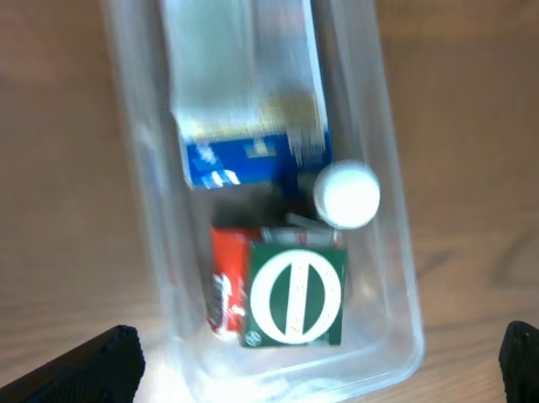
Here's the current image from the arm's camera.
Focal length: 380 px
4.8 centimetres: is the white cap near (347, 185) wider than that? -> No
